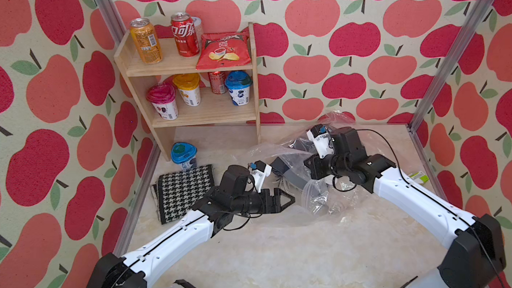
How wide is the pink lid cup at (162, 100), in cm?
8.4
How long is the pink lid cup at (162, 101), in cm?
12.4
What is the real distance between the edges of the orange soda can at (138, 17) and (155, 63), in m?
0.124
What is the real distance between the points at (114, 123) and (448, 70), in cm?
124.2
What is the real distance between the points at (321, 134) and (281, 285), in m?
0.473
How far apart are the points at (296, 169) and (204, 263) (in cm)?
42.4
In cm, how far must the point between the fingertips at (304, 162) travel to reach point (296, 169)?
6.3
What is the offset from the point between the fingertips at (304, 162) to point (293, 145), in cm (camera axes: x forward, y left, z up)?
9.8, 2.7, 5.5
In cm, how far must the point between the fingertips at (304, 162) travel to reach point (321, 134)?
13.7
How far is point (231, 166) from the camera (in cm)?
66.9
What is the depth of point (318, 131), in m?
0.736
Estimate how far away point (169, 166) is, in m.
1.088
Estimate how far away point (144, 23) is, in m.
0.731
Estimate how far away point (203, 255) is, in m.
0.872
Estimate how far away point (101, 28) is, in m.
0.881
